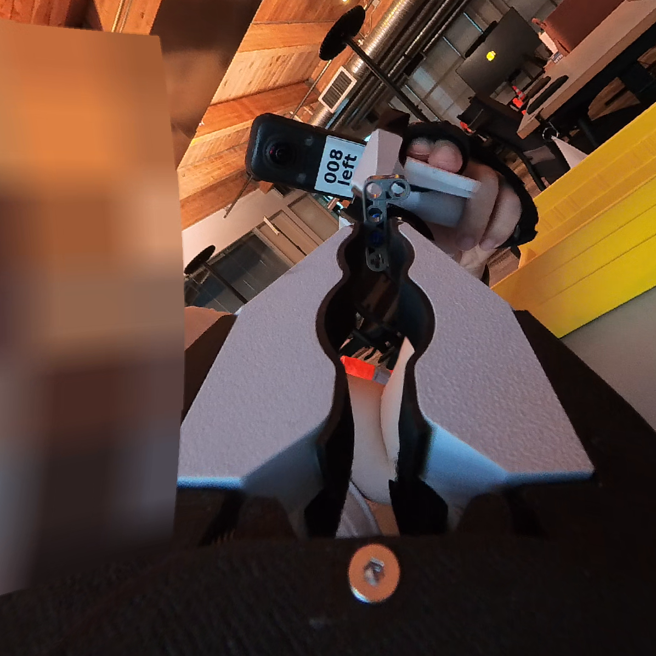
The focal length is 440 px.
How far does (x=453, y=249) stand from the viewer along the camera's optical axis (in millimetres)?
247

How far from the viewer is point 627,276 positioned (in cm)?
40.4

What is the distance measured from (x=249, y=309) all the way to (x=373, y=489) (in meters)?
0.389

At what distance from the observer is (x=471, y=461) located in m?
0.068

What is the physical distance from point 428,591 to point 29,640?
4.4 centimetres

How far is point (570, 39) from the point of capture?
6.927 feet

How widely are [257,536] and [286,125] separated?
0.274 m

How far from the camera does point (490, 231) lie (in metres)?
0.232

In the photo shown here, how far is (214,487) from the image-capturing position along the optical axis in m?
0.070

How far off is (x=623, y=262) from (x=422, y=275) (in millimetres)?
402

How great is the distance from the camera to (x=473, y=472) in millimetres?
67

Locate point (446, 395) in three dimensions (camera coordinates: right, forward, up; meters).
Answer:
(0.021, 0.077, -0.011)

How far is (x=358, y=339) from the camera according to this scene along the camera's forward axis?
2970 mm

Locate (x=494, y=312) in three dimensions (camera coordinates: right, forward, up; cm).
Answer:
(3.6, 9.2, 0.4)

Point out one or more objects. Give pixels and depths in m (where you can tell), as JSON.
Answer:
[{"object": "grey L-shaped beam", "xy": [380, 212]}, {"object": "yellow bin", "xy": [654, 195], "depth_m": 0.347}]
